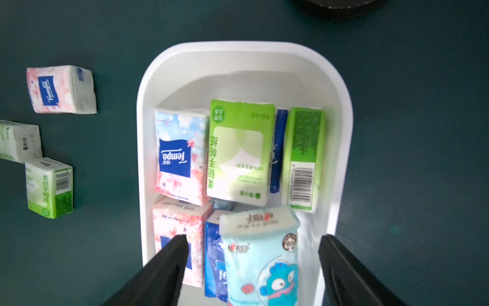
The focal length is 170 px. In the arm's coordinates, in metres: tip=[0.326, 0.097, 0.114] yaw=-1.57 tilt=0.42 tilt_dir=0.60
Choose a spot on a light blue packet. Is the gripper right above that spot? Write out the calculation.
Light blue packet: pixel (261, 259)
Going straight down, the gripper lands at: (264, 219)
Gap right in the image: about -0.001 m
Gap up in the image: about -0.022 m
Image right, in the arm's axes = (cos(yaw), sin(yaw)) = (cos(-1.57), sin(-1.57)) = (0.001, -1.000)
Image up, in the arm's axes = (-sin(yaw), cos(yaw)) = (1.000, 0.001)
Move = gap right * image right + gap up * image up = -0.001 * (0.001, -1.000) + (-0.022) * (1.000, 0.001) = (-0.022, 0.001) m
Goal = tip + move = (0.326, 0.097) + (-0.022, 0.001) = (0.304, 0.098) m
Length of the move = sqrt((-0.022)^2 + 0.001^2) = 0.022 m
Lined up (within 0.02 m)? 0.022 >= 0.02, so no
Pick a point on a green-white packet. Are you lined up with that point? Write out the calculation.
Green-white packet: pixel (241, 151)
Going straight down, the gripper lands at: (264, 219)
Gap right in the image: about -0.021 m
Gap up in the image: about 0.045 m
Image right, in the arm's axes = (cos(yaw), sin(yaw)) = (cos(-1.57), sin(-1.57)) = (0.001, -1.000)
Image up, in the arm's axes = (-sin(yaw), cos(yaw)) = (1.000, 0.001)
Move = gap right * image right + gap up * image up = -0.021 * (0.001, -1.000) + 0.045 * (1.000, 0.001) = (0.045, 0.021) m
Goal = tip + move = (0.326, 0.097) + (0.045, 0.021) = (0.371, 0.118) m
Length of the move = sqrt(0.045^2 + 0.021^2) = 0.050 m
Lined up (within 0.02 m)? 0.050 >= 0.02, so no
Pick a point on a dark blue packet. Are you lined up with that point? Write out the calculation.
Dark blue packet: pixel (279, 148)
Going straight down, the gripper lands at: (264, 219)
Gap right in the image: about 0.007 m
Gap up in the image: about 0.046 m
Image right, in the arm's axes = (cos(yaw), sin(yaw)) = (cos(-1.57), sin(-1.57)) = (0.001, -1.000)
Image up, in the arm's axes = (-sin(yaw), cos(yaw)) = (1.000, 0.001)
Move = gap right * image right + gap up * image up = 0.007 * (0.001, -1.000) + 0.046 * (1.000, 0.001) = (0.046, -0.007) m
Goal = tip + move = (0.326, 0.097) + (0.046, -0.007) = (0.372, 0.090) m
Length of the move = sqrt(0.046^2 + (-0.007)^2) = 0.047 m
Lined up (within 0.02 m)? 0.047 >= 0.02, so no
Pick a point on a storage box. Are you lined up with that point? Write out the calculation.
Storage box: pixel (238, 50)
Going straight down, the gripper lands at: (264, 219)
Gap right in the image: about -0.023 m
Gap up in the image: about 0.115 m
Image right, in the arm's axes = (cos(yaw), sin(yaw)) = (cos(-1.57), sin(-1.57)) = (0.001, -1.000)
Image up, in the arm's axes = (-sin(yaw), cos(yaw)) = (1.000, 0.001)
Move = gap right * image right + gap up * image up = -0.023 * (0.001, -1.000) + 0.115 * (1.000, 0.001) = (0.115, 0.023) m
Goal = tip + move = (0.326, 0.097) + (0.115, 0.023) = (0.441, 0.120) m
Length of the move = sqrt(0.115^2 + 0.023^2) = 0.117 m
Lined up (within 0.02 m)? 0.117 >= 0.02, so no
